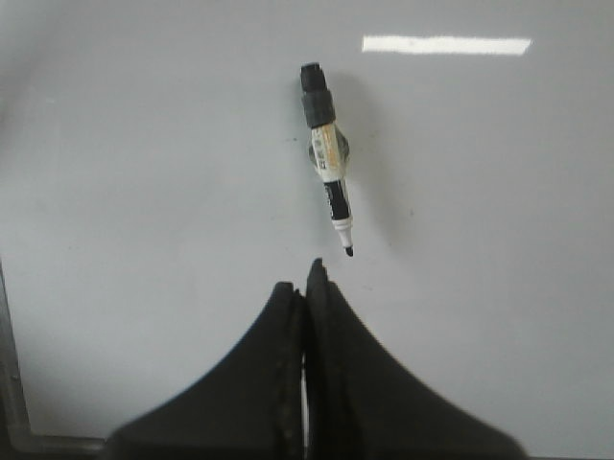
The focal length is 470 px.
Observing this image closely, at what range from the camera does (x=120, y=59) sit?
328 mm

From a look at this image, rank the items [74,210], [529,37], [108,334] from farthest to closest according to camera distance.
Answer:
1. [108,334]
2. [74,210]
3. [529,37]

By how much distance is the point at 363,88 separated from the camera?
0.327 metres

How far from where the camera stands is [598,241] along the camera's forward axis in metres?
0.351

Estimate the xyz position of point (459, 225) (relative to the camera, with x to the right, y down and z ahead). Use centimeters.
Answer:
(11.3, 1.3, 35.1)

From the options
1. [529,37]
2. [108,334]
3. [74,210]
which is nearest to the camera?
[529,37]

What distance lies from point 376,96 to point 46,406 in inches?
14.98

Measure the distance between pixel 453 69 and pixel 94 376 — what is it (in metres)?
0.374

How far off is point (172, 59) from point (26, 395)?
12.34 inches

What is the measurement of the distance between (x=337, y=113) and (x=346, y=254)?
4.22 inches

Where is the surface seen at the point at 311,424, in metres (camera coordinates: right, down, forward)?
(0.001, 0.044, 0.097)

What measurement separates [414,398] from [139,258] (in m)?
0.333

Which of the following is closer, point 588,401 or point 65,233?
point 65,233

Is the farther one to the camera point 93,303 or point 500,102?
point 93,303

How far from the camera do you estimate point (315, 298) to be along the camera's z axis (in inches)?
4.44

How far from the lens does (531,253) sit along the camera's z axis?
0.355 m

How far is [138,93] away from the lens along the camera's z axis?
334mm

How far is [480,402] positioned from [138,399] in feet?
0.948

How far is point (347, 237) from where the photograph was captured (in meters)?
0.328

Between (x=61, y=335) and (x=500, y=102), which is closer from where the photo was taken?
(x=500, y=102)

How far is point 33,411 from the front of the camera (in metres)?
0.413

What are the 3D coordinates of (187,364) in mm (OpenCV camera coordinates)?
(-100, 130, 395)

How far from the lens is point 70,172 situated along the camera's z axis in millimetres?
351
